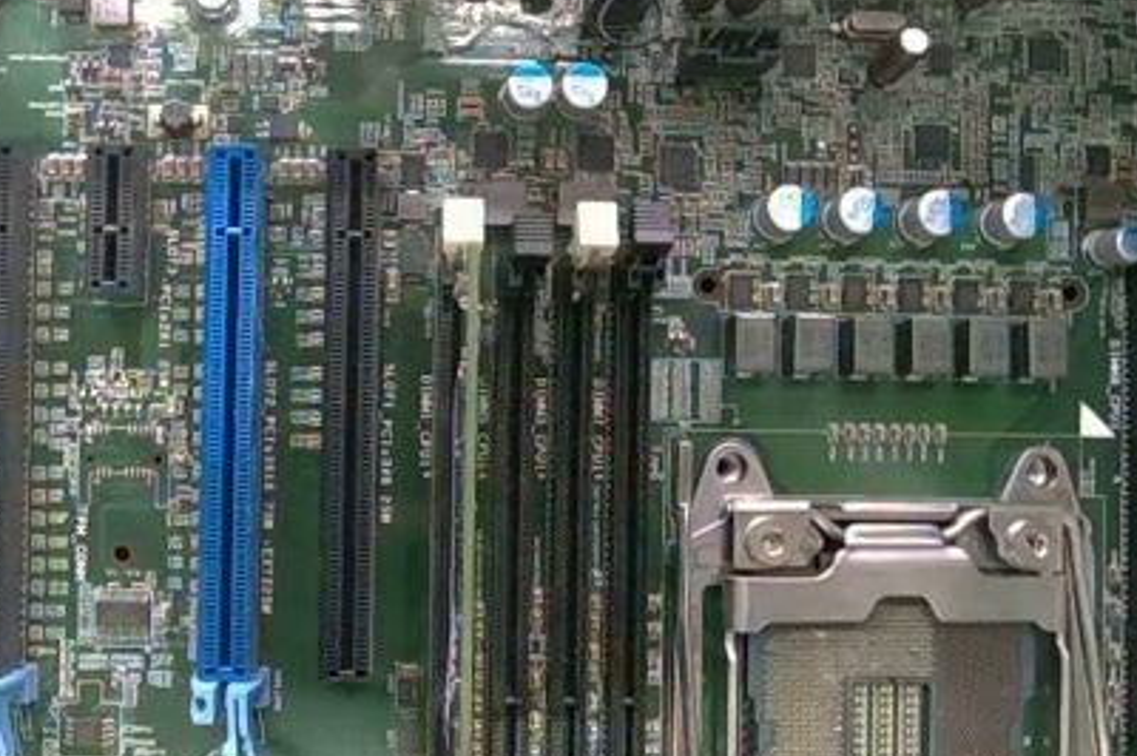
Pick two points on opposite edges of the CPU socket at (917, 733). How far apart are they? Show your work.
Physical size: about 7.7 cm
Edge pixels: (672, 727), (1112, 739)
Size in pixels = sqrt((1112 - 672)^2 + (739 - 727)^2) = 440 px
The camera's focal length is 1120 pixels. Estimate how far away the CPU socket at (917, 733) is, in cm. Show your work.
Distance from the camera = focal length * physical size / size in pixels = 1120 * 7.7 / 440 = 19.6 cm
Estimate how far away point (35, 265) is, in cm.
19.8
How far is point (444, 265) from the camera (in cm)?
19.3
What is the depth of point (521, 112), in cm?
19.6
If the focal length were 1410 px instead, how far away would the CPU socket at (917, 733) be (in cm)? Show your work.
Distance from the camera = focal length * physical size / size in pixels = 1410 * 7.7 / 440 = 24.7 cm
